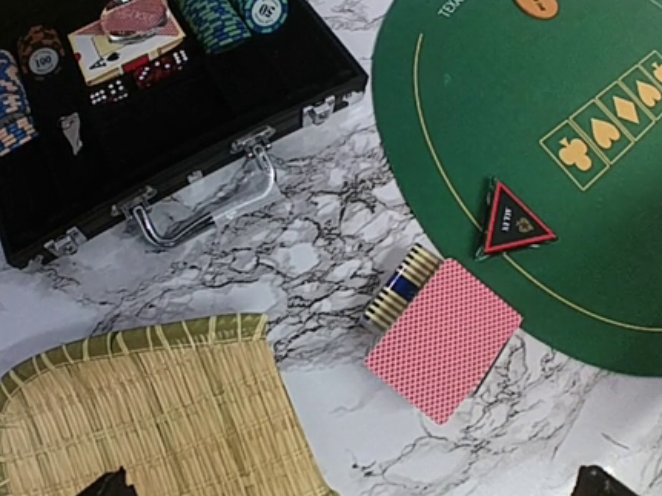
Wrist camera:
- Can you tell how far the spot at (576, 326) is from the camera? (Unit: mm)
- Around 352 millimeters.
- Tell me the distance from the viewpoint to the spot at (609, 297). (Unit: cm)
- 36.1 centimeters from the camera.
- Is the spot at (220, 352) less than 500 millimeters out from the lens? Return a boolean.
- True
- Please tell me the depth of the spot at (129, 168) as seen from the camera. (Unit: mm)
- That's 357 millimeters.
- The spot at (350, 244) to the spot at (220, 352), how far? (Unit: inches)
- Somewhere around 4.7 inches.
